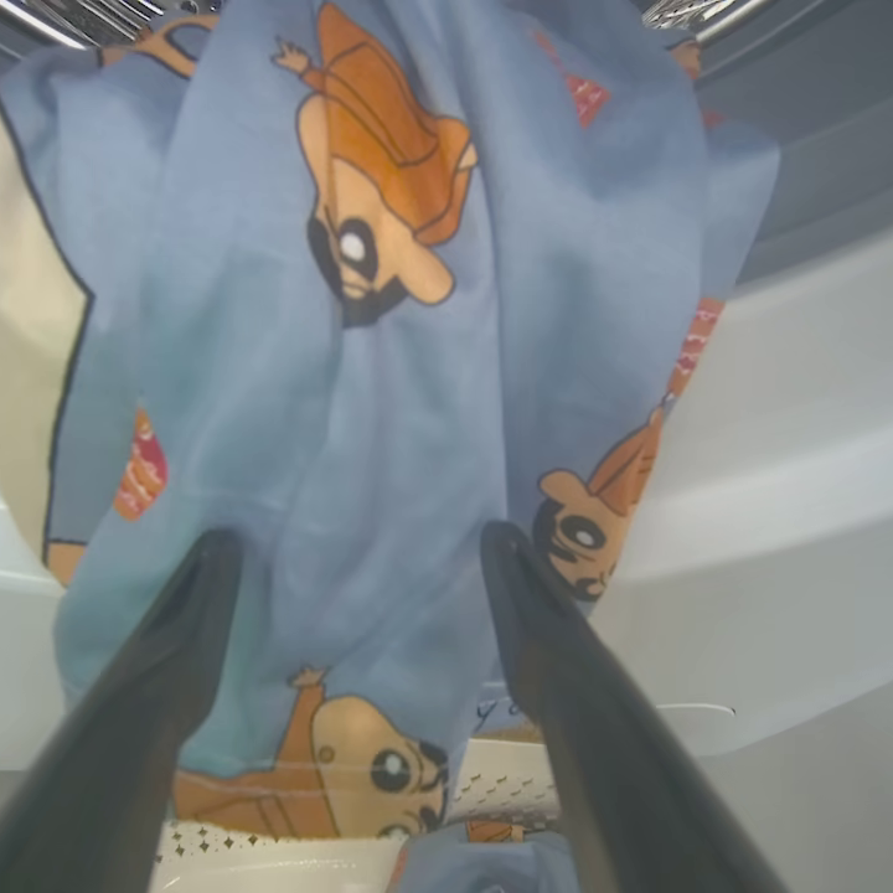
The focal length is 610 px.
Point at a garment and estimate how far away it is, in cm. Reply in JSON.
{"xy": [325, 233], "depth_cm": 9.1}
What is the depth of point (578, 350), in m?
0.104
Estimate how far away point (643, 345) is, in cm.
10.3
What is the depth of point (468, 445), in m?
0.100
